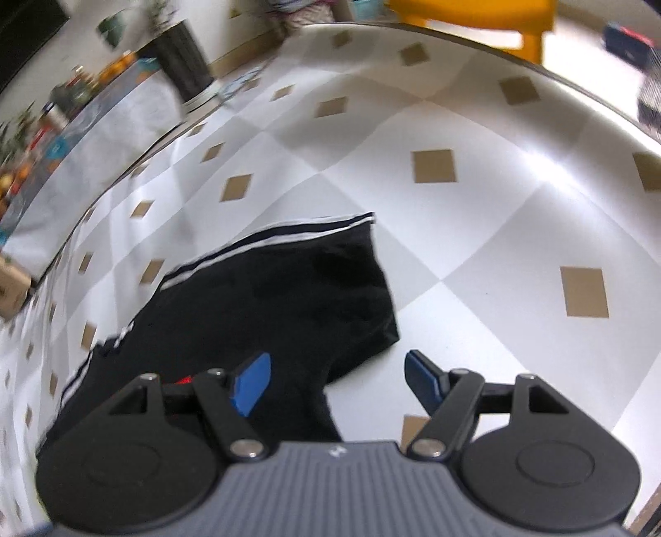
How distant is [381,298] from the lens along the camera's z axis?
0.219 meters

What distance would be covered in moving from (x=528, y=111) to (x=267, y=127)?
0.368 m

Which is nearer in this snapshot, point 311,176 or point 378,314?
point 378,314

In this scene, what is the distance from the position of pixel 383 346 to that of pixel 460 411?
13.4cm

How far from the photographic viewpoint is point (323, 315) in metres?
0.231

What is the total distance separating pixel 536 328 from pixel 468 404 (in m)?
0.156

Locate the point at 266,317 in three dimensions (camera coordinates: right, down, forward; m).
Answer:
(-0.059, 0.024, 0.244)

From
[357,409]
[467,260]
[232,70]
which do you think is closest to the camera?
[357,409]

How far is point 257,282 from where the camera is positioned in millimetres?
259

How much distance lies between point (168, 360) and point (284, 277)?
0.139 m

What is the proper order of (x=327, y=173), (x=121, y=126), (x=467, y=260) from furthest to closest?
(x=121, y=126)
(x=327, y=173)
(x=467, y=260)

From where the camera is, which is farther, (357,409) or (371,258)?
(371,258)

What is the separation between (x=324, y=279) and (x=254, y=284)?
0.210ft

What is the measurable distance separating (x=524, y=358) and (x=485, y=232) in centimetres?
10.9

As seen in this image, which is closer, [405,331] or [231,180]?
[405,331]

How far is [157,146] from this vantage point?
1129 millimetres

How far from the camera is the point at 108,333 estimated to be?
351 millimetres

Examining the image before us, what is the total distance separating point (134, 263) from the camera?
1.322 ft

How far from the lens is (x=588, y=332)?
0.173m

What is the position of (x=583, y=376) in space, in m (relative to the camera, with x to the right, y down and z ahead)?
(0.174, 0.063, 0.161)

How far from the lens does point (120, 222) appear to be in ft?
1.548

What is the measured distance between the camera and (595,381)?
6.14 inches

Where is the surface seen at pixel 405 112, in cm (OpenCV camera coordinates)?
(7.9, -21.1, 32.1)
